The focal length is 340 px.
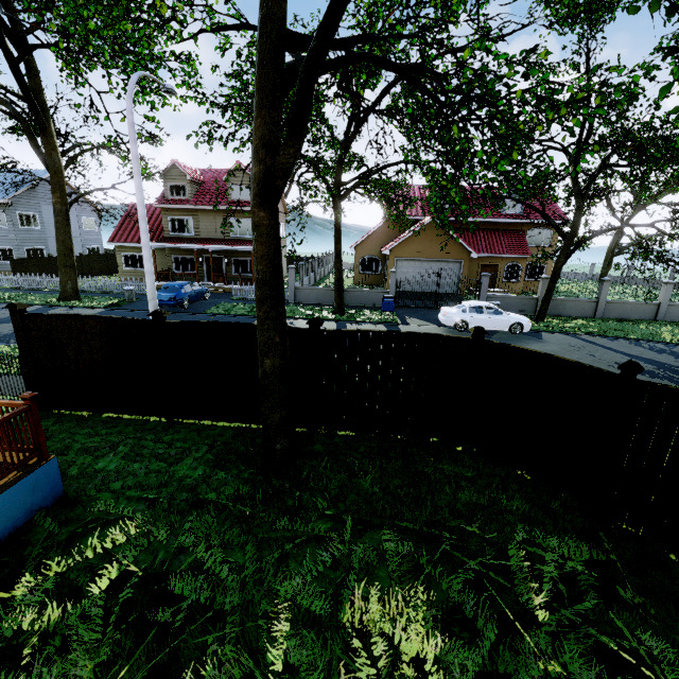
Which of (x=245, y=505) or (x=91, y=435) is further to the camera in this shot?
(x=91, y=435)

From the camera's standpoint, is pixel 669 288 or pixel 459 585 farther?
pixel 669 288

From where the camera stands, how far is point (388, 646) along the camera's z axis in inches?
145

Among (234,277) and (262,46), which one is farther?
(234,277)

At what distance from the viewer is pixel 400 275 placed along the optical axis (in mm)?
26516

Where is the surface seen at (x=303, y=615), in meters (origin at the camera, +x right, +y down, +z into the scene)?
(-0.42, 3.27, 4.02)

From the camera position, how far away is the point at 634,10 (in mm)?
2750

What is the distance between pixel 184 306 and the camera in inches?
796

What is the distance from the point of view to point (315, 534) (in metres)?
4.90

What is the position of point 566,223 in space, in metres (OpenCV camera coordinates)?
(12.98, -6.66, 19.45)

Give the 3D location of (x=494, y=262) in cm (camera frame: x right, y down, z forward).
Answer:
(1338, -662, 2923)

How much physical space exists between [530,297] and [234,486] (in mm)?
22111

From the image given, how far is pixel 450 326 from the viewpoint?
18.8m

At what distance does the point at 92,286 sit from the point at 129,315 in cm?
1106

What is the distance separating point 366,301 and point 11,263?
84.3 feet

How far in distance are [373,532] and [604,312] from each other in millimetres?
24046

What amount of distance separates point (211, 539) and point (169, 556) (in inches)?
21.3

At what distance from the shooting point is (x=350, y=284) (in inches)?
1280

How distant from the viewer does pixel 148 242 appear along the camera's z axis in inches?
408

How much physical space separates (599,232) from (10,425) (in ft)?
79.2

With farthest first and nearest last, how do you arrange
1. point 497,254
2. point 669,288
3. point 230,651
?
point 497,254 > point 669,288 > point 230,651

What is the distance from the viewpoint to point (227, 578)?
427 centimetres

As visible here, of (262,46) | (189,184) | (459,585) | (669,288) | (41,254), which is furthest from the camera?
(41,254)
